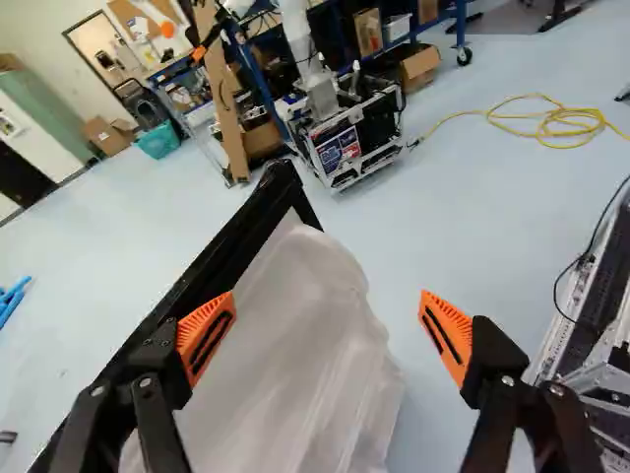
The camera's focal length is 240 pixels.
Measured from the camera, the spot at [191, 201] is 2.18 metres away.
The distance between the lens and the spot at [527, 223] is 1.02 metres.
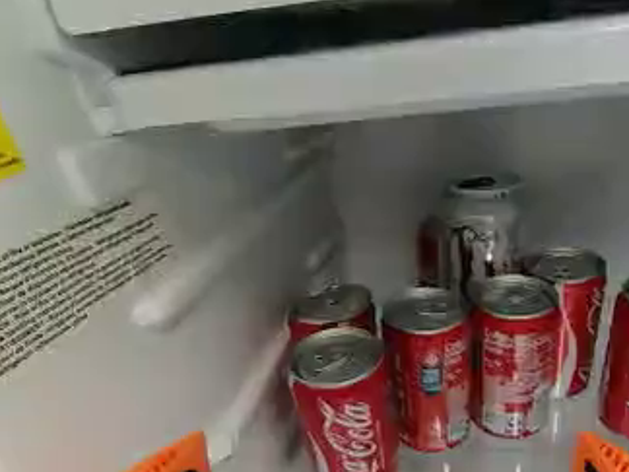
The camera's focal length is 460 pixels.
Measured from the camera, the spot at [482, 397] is 0.28 metres away.
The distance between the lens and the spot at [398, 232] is 0.45 metres.
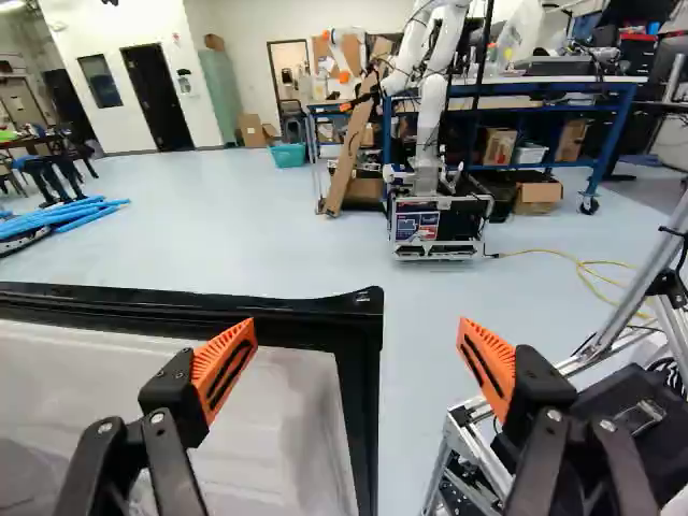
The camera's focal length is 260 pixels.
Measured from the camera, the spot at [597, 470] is 0.10 metres away.
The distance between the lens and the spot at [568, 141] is 2.04 metres.
